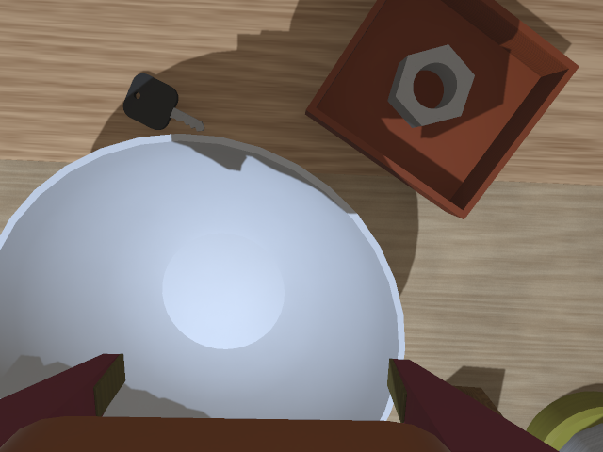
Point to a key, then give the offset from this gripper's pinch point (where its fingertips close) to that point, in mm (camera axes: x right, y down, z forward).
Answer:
(155,104), offset (-73, -117, 117)

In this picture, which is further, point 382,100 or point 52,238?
point 382,100

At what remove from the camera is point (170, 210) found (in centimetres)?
24.1

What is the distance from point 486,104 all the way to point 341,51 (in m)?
0.093

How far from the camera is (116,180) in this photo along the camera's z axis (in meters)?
0.203

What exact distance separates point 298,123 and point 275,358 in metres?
0.152

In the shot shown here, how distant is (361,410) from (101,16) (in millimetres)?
265

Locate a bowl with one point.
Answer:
(201, 285)

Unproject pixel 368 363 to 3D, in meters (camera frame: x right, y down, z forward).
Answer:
(0.036, 0.074, 0.217)

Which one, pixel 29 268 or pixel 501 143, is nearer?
pixel 29 268

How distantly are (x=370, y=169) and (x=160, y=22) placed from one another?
15.2 centimetres

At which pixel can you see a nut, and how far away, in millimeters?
[449,77], 228 millimeters

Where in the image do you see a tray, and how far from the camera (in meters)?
[490, 109], 0.244 meters

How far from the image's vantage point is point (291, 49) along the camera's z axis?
0.239m

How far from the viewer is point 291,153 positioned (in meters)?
0.251

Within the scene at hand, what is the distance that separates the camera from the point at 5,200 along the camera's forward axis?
0.834 ft

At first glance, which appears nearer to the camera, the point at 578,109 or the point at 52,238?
the point at 52,238

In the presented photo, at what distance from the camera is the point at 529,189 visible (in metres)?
0.256

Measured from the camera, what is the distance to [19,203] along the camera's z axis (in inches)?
10.02

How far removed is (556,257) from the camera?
0.867 ft

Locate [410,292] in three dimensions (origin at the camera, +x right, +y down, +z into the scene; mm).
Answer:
(72, 44, 268)
